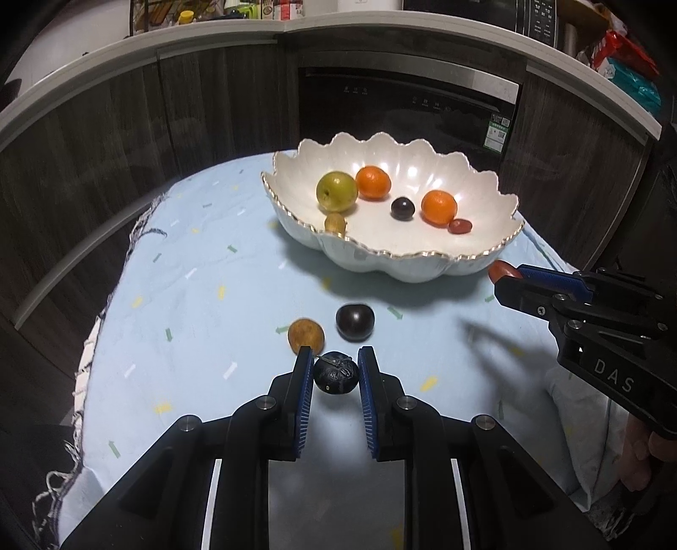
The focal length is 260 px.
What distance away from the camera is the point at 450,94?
406 millimetres

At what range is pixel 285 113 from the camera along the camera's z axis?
67.1cm

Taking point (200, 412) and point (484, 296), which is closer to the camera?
point (200, 412)

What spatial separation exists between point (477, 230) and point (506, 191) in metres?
0.344

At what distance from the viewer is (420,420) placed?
66mm

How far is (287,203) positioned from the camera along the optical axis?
0.259 m

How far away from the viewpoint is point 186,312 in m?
0.202

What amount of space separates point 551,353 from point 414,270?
16.5cm

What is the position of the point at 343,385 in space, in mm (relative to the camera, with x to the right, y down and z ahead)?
(4, 43, 107)

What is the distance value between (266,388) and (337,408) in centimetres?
5.0

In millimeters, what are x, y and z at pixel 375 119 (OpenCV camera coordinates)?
(106, -429, 557)

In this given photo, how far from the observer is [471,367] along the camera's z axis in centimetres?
17.4

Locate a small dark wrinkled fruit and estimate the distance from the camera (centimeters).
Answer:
(335, 377), 10.6 centimeters

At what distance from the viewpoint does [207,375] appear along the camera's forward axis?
166 millimetres

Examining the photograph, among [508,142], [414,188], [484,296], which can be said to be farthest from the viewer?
[508,142]

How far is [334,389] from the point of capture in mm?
109

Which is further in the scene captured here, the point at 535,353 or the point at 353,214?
the point at 353,214

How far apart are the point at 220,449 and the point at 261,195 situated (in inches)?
13.15
